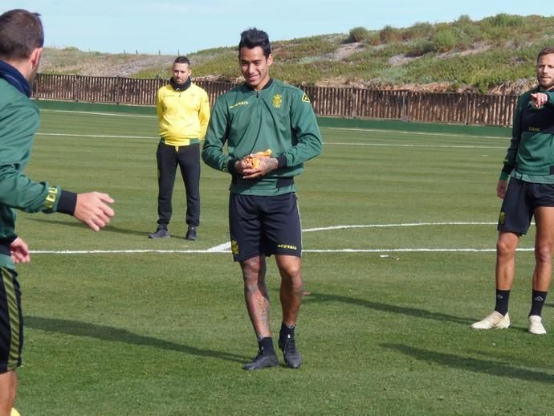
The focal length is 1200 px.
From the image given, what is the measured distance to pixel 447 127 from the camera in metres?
52.6

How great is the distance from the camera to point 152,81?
2741 inches

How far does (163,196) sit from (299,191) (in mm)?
6544

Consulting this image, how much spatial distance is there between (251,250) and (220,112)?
98 cm

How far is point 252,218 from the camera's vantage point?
8211mm

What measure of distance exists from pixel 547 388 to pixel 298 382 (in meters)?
1.63

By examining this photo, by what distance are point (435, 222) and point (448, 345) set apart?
815 cm

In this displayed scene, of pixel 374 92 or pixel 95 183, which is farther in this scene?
pixel 374 92

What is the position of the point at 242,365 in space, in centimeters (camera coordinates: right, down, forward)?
(-24, 108, 825)

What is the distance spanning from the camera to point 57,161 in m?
25.9

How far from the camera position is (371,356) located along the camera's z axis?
8602 millimetres

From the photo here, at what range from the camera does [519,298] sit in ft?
37.4

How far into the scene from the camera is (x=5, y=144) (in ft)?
16.9

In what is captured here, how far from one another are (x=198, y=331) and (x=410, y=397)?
2.38 m

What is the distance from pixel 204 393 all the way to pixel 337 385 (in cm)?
88

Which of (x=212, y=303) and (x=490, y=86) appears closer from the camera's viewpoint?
(x=212, y=303)

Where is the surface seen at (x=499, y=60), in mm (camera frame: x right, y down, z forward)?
(14401, -9523, 77375)

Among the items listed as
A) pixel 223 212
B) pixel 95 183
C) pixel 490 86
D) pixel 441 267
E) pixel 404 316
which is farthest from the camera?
pixel 490 86

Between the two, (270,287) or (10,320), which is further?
(270,287)

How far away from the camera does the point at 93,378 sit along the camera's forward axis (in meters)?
7.72

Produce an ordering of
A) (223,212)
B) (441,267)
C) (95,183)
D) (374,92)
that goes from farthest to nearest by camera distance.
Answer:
(374,92), (95,183), (223,212), (441,267)

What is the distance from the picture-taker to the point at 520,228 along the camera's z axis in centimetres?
993

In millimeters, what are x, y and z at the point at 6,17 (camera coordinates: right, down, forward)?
(-1203, -849, 5328)
